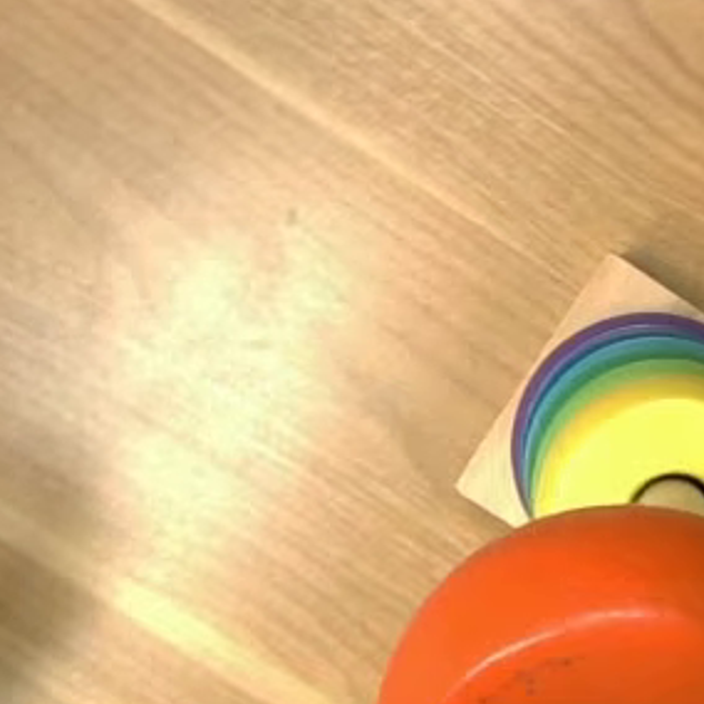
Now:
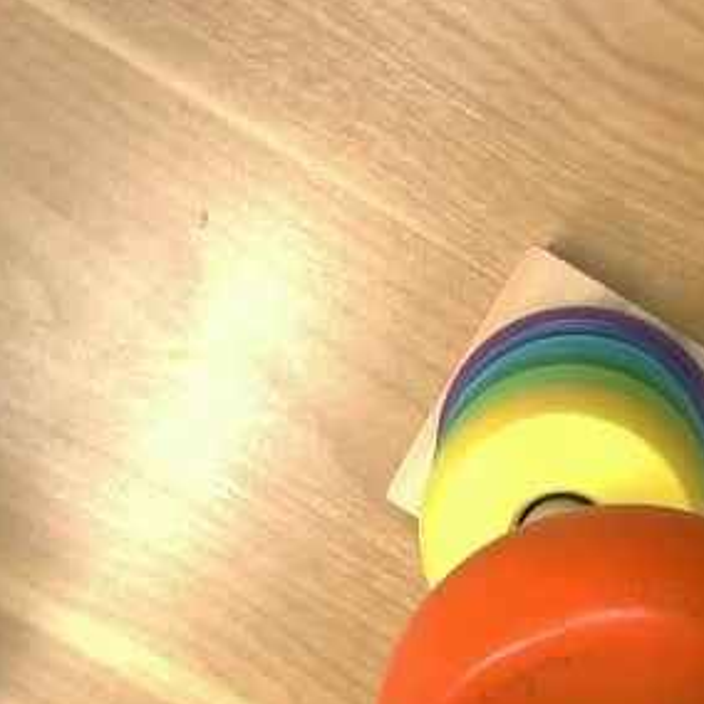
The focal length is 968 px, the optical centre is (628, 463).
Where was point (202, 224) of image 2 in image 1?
[290, 222]
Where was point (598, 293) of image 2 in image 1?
[670, 301]
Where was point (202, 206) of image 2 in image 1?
[291, 205]
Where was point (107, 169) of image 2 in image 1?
[203, 165]
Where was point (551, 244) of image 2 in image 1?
[625, 253]
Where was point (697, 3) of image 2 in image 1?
out of view
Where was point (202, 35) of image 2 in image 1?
[301, 42]
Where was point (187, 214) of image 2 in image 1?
[276, 212]
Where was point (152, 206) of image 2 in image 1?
[243, 202]
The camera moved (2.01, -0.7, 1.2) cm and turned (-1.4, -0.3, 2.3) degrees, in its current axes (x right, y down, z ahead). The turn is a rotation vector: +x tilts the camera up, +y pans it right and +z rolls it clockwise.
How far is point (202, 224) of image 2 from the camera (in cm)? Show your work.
In image 1: (290, 222)
Lens distortion: small
Without the rotation = (290, 222) rotated by (1.4, 0.3, -2.3) degrees = (284, 211)
Shift in x = 284 - 202 = 82 px
Pixels from centre = 284 - 628 = -344 px
Depth = (focal length * move right - pixels from centre * move ahead) / shift = (968 * 2.01 - (-344) * 1.2) / 82 = (1945.68 - (-412.8)) / 82 = 2358.48 / 82 = 28.8 cm
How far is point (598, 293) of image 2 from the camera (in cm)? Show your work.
In image 1: (670, 301)
Lens distortion: small
Without the rotation = (670, 301) rotated by (1.4, 0.3, -2.3) degrees = (668, 275)
Shift in x = 668 - 598 = 70 px
Pixels from centre = 668 - 628 = 40 px
Depth = (focal length * move right - pixels from centre * move ahead) / shift = (968 * 2.01 - 40 * 1.2) / 70 = (1945.68 - 48) / 70 = 1897.68 / 70 = 27.1 cm
